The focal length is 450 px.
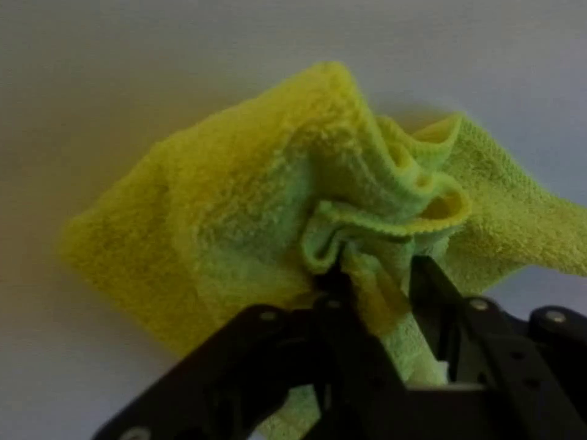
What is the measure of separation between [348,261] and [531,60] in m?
0.10

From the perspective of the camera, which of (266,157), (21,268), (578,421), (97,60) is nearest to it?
(578,421)

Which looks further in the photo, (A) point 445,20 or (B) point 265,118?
(A) point 445,20

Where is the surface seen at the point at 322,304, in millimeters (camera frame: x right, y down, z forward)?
(8, 24, 127)

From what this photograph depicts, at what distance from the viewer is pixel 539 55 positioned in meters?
0.16

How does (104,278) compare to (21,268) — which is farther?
(21,268)

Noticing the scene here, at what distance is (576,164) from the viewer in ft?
0.60

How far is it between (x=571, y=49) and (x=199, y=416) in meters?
0.17

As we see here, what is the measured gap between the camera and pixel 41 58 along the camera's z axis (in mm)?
150

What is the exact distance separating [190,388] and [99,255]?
89mm

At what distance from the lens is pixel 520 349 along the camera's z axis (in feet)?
0.33

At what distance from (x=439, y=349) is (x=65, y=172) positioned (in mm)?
147

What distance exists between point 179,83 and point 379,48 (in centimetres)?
7.1

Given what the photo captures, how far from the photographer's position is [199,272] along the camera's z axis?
0.464 feet

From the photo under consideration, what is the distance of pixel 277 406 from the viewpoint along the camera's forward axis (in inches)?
4.79

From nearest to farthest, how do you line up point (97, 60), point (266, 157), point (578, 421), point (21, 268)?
point (578, 421) < point (266, 157) < point (97, 60) < point (21, 268)

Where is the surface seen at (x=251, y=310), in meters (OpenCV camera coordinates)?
(-0.011, 0.024, 0.121)

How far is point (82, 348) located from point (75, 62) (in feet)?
0.43

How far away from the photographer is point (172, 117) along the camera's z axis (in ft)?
0.53

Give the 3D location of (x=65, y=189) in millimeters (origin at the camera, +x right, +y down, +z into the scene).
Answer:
(-88, -12, 173)

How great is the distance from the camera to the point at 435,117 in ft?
0.56

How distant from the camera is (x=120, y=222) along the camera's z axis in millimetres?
157

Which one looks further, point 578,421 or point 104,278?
point 104,278
